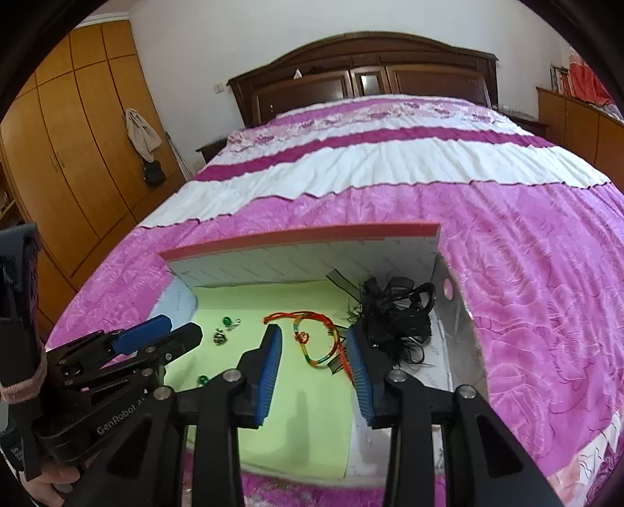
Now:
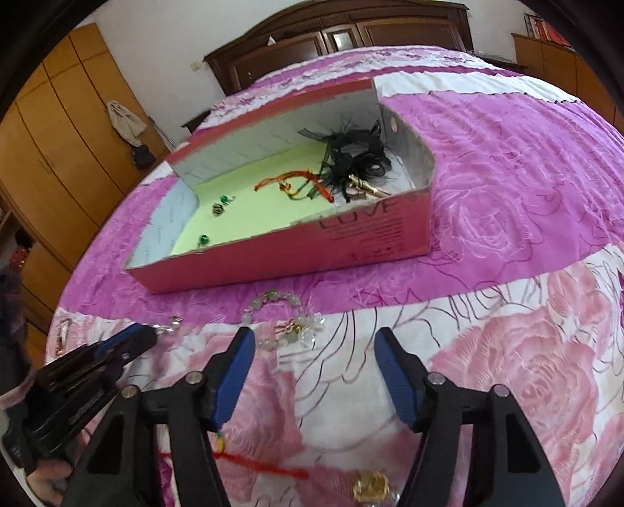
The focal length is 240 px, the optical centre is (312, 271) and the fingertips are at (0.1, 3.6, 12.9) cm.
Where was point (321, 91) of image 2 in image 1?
[367, 228]
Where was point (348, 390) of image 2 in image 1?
out of view
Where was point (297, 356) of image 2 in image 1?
out of view
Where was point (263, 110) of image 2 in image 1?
[283, 235]
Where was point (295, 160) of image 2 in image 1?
[313, 293]
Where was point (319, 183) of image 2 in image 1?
[341, 346]
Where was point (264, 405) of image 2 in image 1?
out of view
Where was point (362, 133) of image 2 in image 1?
[407, 293]
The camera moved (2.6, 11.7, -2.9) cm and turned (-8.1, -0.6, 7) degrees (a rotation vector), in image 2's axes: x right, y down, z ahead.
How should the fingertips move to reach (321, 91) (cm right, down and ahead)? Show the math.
In image 1: (367, 228)
Lens distortion: too large to triangulate
Depth ≈ 18.4 cm
Right of the camera ≈ 0.9 cm
Down from the camera ≈ -17.4 cm
From the fingertips = (right, down, depth) - fingertips = (0.9, -17.4, 18.4) - (0.1, 3.6, 12.9) = (0.8, -21.0, 5.5) cm
Between the fingers? no
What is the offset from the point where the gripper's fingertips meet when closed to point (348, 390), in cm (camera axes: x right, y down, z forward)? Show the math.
In image 1: out of view, so can't triangulate
Depth ≈ 11.3 cm
Right of the camera ≈ 1.9 cm
Down from the camera ≈ 6.2 cm
From the fingertips = (right, down, depth) - fingertips = (1.9, 6.2, 11.3) - (0.1, 3.6, 12.9) = (1.8, 2.6, -1.6) cm
Between the fingers? no
